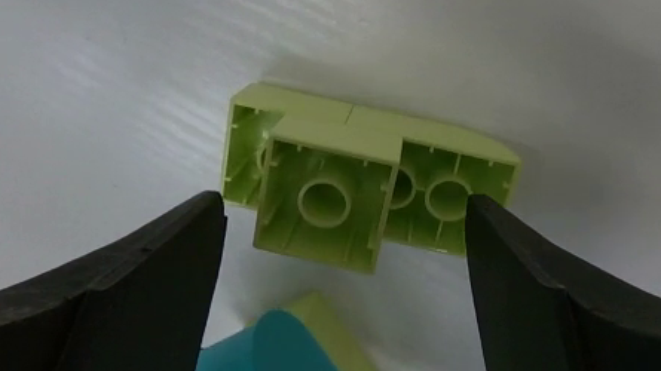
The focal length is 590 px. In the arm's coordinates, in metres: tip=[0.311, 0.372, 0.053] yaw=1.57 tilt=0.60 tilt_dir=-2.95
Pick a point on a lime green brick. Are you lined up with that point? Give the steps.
Lime green brick: pixel (330, 172)
Going straight down, the gripper lands at: (342, 207)
Offset right in the picture ≈ -0.002 m
Offset up in the picture ≈ 0.011 m
Picture right, in the arm's axes = (cos(yaw), sin(yaw)) = (cos(1.57), sin(1.57)) = (0.001, 1.000)
Picture up, in the arm's axes = (-sin(yaw), cos(yaw)) = (-1.000, 0.001)
Move = offset right × picture right + offset up × picture up = -0.002 × (0.001, 1.000) + 0.011 × (-1.000, 0.001) = (-0.011, -0.002) m
Target = tip + move = (0.311, 0.372) + (-0.011, -0.002) = (0.300, 0.370) m
Length of the move = √((-0.011)² + (-0.002)²) = 0.011 m
Lined up (within 0.02 m)? 0.011 < 0.02, so yes
